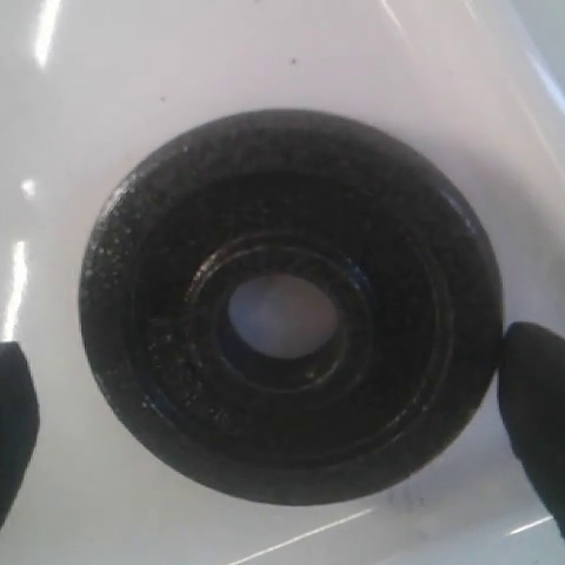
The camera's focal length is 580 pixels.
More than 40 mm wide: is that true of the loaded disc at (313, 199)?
Yes
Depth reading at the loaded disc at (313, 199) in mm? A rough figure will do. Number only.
115
